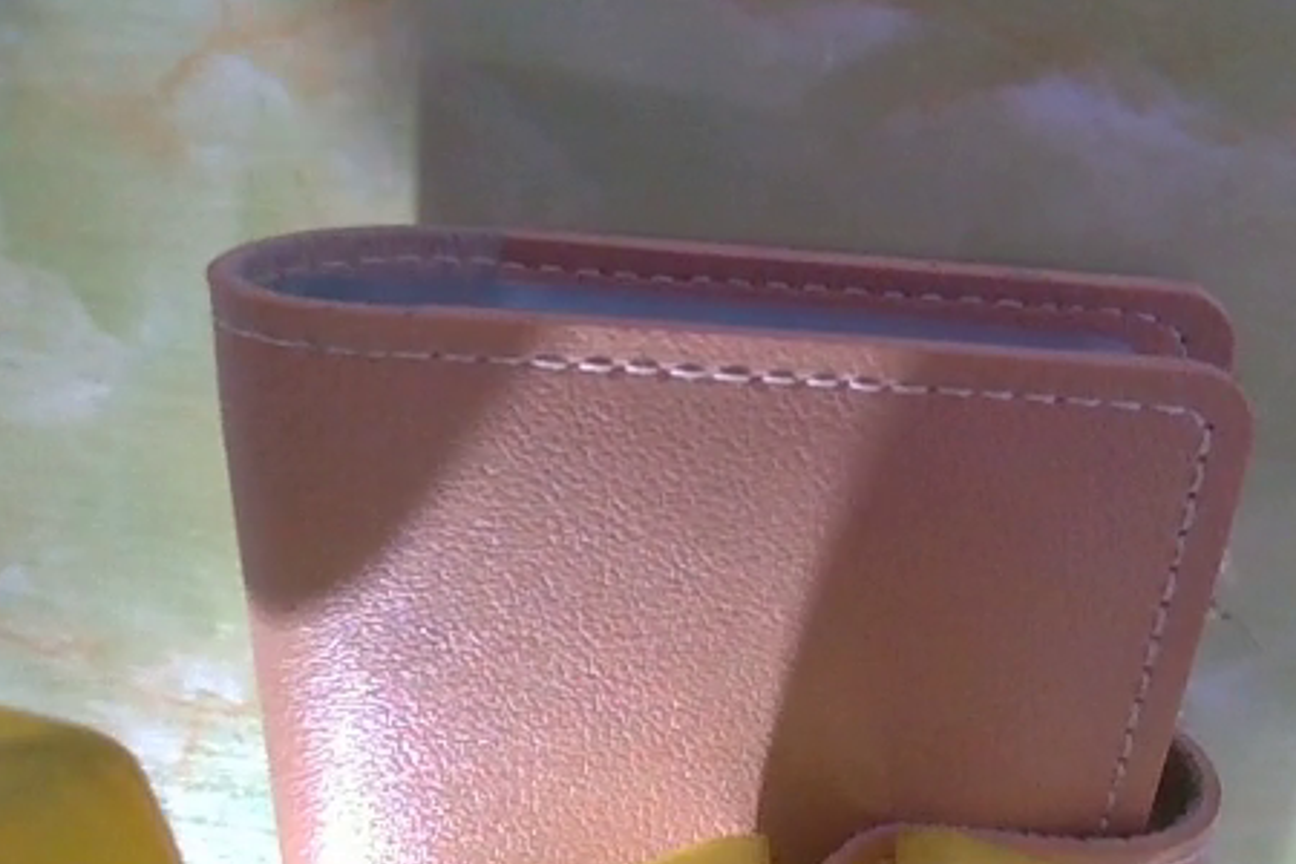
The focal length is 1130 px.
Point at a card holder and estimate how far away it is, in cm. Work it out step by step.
Location: (649, 545)
Opposite edges: (259, 648), (1174, 723)
Size in the image = √((1174 − 259)² + (723 − 648)²) = 918 px
Physical size ≈ 7.1 cm
Distance from the camera = focal length × physical size ÷ size in the image = 1130 × 7.1 ÷ 918 = 8.7 cm
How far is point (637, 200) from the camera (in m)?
0.09
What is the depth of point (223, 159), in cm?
9.1
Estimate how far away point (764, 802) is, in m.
0.09
